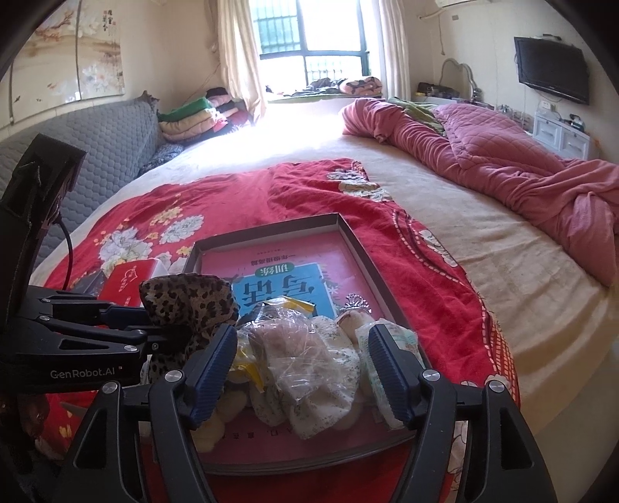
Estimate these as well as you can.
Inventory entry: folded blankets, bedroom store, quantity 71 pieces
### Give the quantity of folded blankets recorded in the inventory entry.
71 pieces

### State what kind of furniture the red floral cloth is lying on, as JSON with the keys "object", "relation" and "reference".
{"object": "red floral cloth", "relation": "on", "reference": "bed"}

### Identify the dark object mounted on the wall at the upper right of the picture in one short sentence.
It is a flat-screen television.

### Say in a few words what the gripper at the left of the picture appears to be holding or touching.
a leopard-print cloth item

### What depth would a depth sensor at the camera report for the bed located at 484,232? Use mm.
325 mm, roughly.

